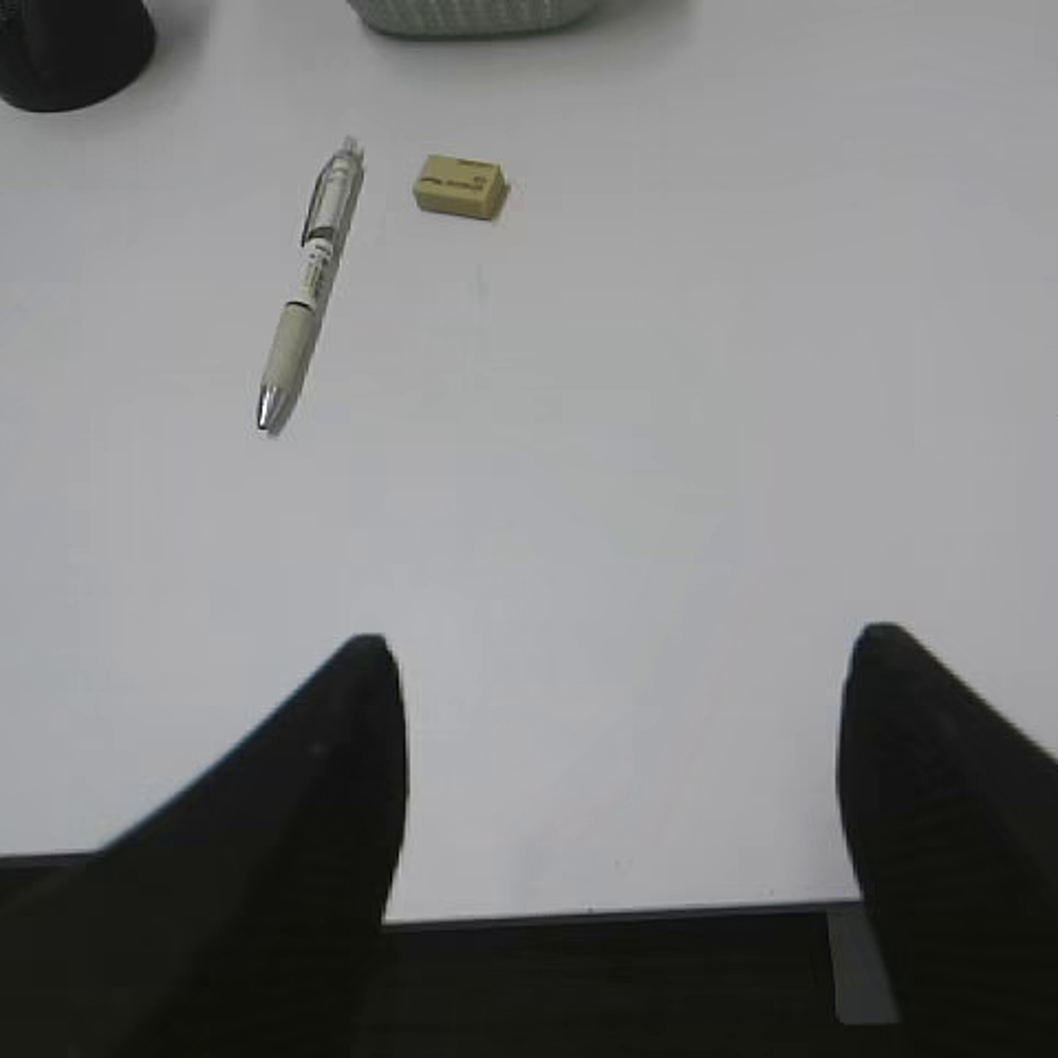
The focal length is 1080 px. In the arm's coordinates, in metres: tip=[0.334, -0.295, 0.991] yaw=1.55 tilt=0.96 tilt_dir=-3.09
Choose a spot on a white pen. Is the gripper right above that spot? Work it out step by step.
White pen: at (340, 177)
Going straight down, the gripper lands at: (696, 953)
Error right in the picture: about -0.131 m
Error up in the picture: about 0.297 m
Picture right, in the arm's axes = (cos(yaw), sin(yaw)) = (cos(1.55), sin(1.55)) = (0.021, 1.000)
Picture up, in the arm's axes = (-sin(yaw), cos(yaw)) = (-1.000, 0.021)
Move = error right * picture right + error up * picture up = -0.131 * (0.021, 1.000) + 0.297 * (-1.000, 0.021) = (-0.300, -0.125) m
Target = tip + move = (0.334, -0.295) + (-0.300, -0.125) = (0.034, -0.420) m
Distance to move = sqrt((-0.300)^2 + (-0.125)^2) = 0.325 m
Lined up (within 0.02 m)? 0.325 >= 0.02, so no
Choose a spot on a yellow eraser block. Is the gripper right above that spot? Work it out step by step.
Yellow eraser block: at (452, 186)
Going straight down, the gripper lands at: (696, 953)
Error right in the picture: about -0.083 m
Error up in the picture: about 0.284 m
Picture right, in the arm's axes = (cos(yaw), sin(yaw)) = (cos(1.55), sin(1.55)) = (0.021, 1.000)
Picture up, in the arm's axes = (-sin(yaw), cos(yaw)) = (-1.000, 0.021)
Move = error right * picture right + error up * picture up = -0.083 * (0.021, 1.000) + 0.284 * (-1.000, 0.021) = (-0.286, -0.077) m
Target = tip + move = (0.334, -0.295) + (-0.286, -0.077) = (0.048, -0.372) m
Distance to move = sqrt((-0.286)^2 + (-0.077)^2) = 0.296 m
Lined up (within 0.02 m)? 0.296 >= 0.02, so no
